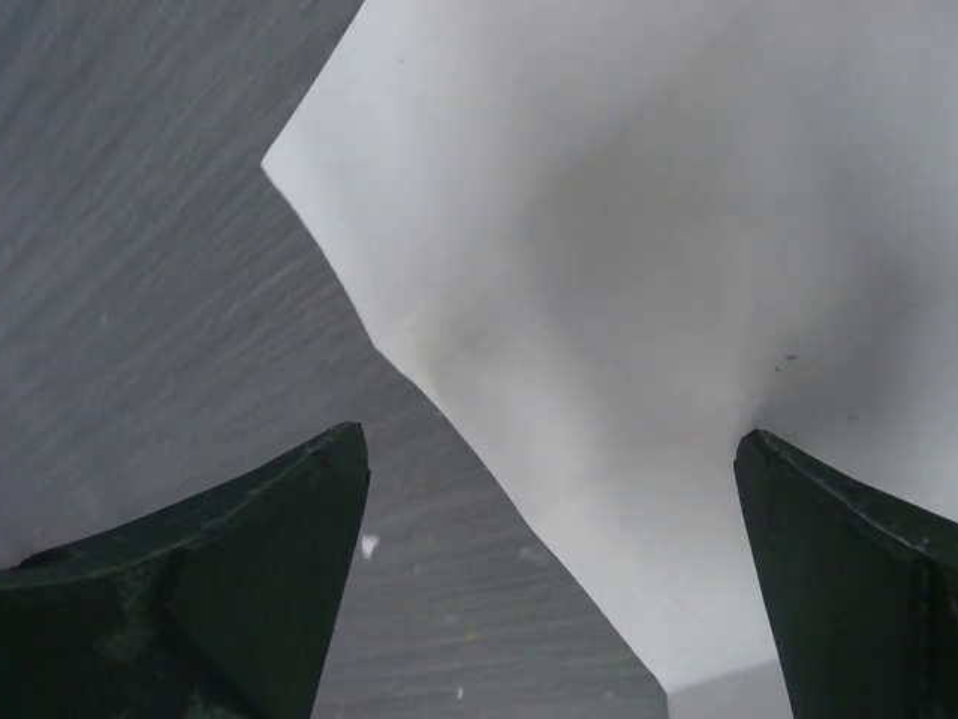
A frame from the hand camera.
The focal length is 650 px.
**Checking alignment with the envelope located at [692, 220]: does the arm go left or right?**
right

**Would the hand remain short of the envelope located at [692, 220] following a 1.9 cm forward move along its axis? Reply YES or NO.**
YES

